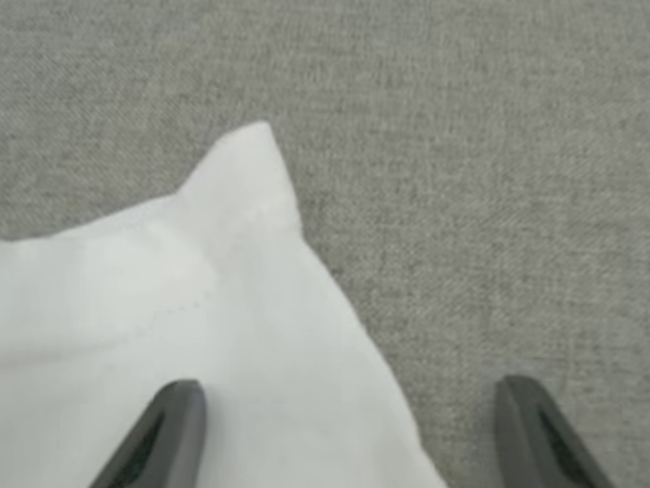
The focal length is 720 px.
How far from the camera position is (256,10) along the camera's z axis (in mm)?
170

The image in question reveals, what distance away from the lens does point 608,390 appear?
125 millimetres

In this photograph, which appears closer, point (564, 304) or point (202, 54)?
point (564, 304)

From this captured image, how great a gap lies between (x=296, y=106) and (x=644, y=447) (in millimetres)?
96

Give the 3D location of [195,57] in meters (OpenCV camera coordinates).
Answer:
(-0.029, -0.042, 0.163)

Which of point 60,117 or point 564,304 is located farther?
point 60,117

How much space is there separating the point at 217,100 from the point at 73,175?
3.4 cm

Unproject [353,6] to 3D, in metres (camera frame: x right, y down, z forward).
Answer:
(0.006, -0.055, 0.169)

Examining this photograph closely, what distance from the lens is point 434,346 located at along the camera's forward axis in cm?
12.8

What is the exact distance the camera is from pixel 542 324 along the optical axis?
131 mm

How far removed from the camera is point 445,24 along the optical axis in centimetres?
16.7

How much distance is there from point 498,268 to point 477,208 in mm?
14

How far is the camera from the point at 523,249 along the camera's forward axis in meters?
0.139

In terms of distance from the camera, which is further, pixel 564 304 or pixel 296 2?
pixel 296 2

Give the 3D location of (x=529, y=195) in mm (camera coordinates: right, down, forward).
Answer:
(41, -10, 145)

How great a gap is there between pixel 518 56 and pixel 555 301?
0.199ft

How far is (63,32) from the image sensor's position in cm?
16.8

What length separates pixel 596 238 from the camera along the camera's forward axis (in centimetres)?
14.0

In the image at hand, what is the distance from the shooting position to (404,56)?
16.3 cm

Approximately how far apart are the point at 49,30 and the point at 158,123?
0.040 metres

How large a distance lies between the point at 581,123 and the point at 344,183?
0.053 meters
